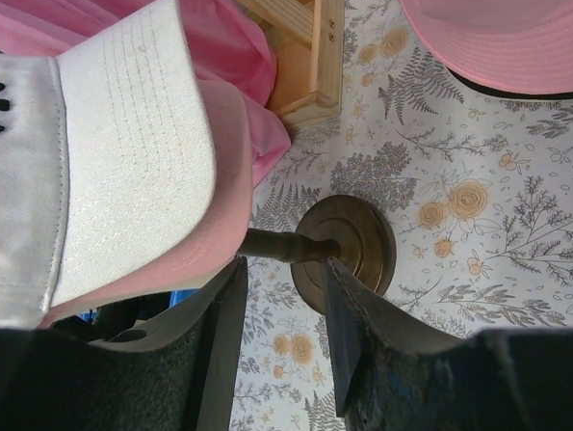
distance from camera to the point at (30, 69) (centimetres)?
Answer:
The camera is separated from the point at (30, 69) by 19.5 centimetres.
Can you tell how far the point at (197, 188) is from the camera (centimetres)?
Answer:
The photo places the point at (197, 188) at a depth of 17.7 centimetres.
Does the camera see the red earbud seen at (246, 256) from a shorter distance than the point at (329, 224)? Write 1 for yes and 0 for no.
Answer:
This photo doesn't show any red earbud.
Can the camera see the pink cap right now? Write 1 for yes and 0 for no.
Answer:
1
